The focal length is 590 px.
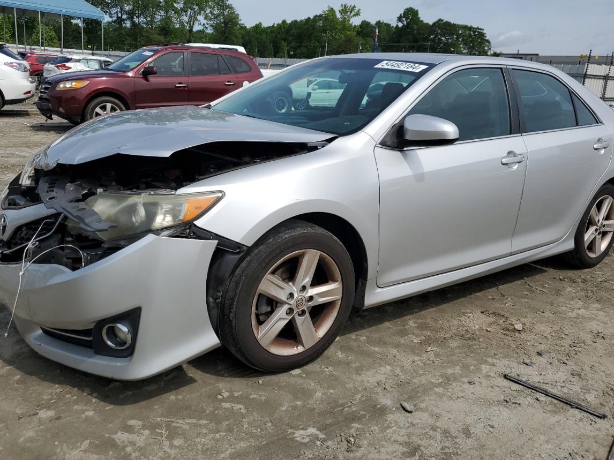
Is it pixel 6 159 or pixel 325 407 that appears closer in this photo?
pixel 325 407

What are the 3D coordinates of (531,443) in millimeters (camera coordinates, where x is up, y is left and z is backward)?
(-890, -936, -2468)

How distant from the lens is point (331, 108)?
11.6ft

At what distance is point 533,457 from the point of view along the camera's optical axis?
2.39 meters

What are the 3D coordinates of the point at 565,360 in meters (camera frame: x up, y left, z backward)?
(-0.71, -1.41, -3.23)

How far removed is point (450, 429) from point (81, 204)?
190cm

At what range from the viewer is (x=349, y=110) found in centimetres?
340

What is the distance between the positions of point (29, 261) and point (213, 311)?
834mm

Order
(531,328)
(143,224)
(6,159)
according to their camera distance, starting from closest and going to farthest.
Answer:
(143,224) < (531,328) < (6,159)

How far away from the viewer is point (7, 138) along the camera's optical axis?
10461 millimetres

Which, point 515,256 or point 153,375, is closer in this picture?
point 153,375

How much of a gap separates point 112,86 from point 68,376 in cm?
918

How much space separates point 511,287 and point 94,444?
3100 mm

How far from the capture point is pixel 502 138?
3.67 meters

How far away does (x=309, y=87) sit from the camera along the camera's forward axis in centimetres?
387

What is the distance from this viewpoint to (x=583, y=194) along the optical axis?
167 inches

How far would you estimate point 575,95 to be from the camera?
4.36m

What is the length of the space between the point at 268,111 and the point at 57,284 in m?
1.80

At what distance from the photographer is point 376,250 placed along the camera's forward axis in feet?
10.1

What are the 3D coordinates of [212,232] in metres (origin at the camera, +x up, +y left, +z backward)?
(-0.01, 0.40, -2.49)

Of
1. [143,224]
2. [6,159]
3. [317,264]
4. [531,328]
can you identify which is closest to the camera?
[143,224]

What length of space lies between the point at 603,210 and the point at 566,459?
2759 mm

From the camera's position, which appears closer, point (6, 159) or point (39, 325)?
point (39, 325)
